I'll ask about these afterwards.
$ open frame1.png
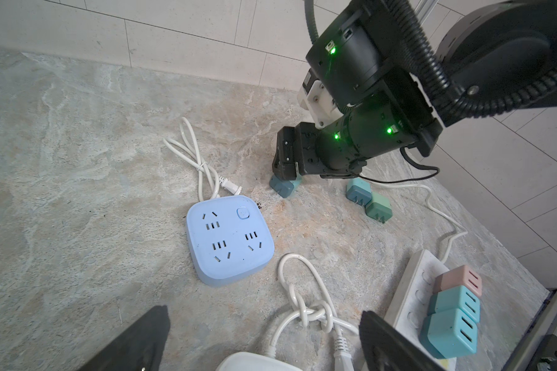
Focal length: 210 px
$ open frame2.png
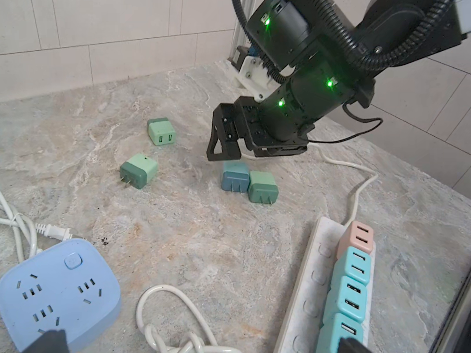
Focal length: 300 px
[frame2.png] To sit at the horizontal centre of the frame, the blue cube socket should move left.
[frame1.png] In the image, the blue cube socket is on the right.
